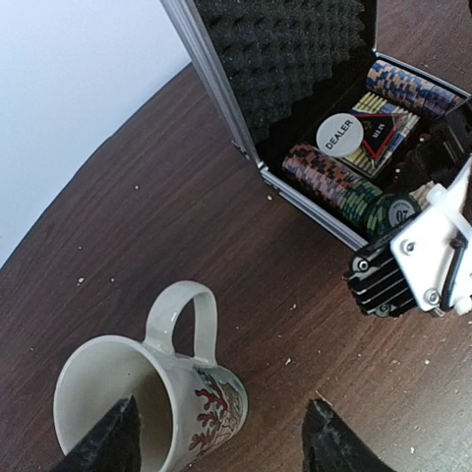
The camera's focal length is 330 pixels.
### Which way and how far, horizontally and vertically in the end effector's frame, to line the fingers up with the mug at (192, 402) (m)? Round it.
0.01 to the left, 0.06 down

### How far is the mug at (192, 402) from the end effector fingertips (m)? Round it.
0.08

